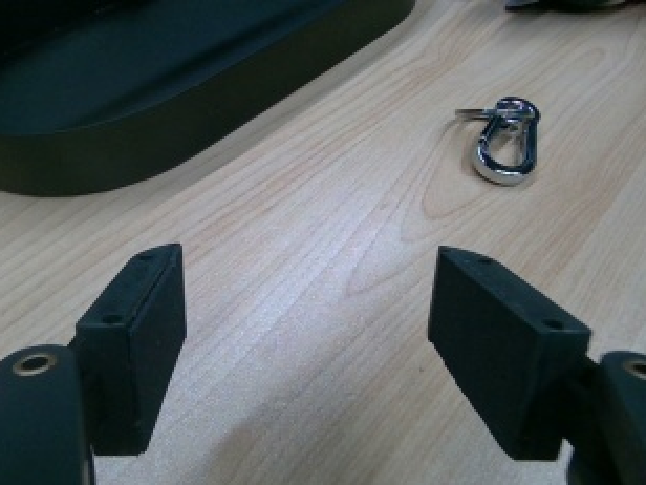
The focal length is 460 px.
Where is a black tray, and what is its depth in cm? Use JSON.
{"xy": [70, 93], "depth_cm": 22.8}
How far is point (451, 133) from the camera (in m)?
0.195
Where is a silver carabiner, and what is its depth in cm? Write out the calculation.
Position in the image: (512, 118)
Edges: (474, 150), (535, 134)
Size in pixels = √((535 − 474)² + (150 − 134)²) = 63 px
Actual size ≈ 2.6 cm
Distance from the camera = focal length × actual size / size in pixels = 460 × 2.6 / 63 = 19.0 cm
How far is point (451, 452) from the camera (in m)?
0.119
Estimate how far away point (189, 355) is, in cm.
14.0
